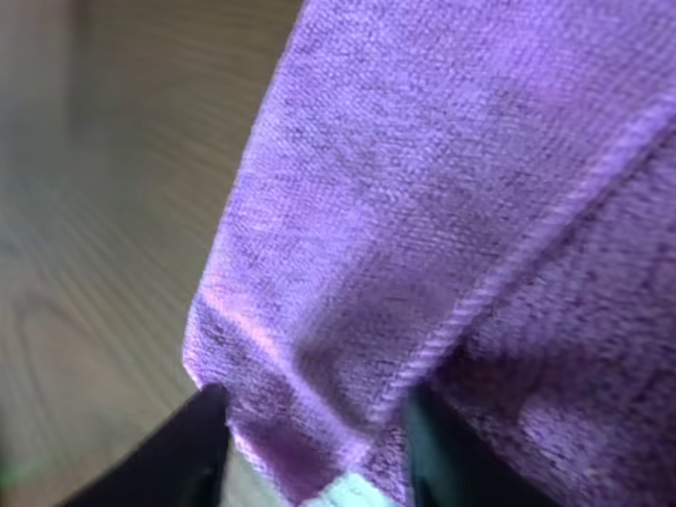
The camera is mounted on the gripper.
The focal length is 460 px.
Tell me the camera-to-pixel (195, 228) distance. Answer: About 15.5cm.
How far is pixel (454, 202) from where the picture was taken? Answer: About 9.5cm.
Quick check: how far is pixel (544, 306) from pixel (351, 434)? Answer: About 5.3cm.
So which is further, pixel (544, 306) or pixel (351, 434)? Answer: Pixel (351, 434).
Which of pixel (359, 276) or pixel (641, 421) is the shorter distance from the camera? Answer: Pixel (641, 421).
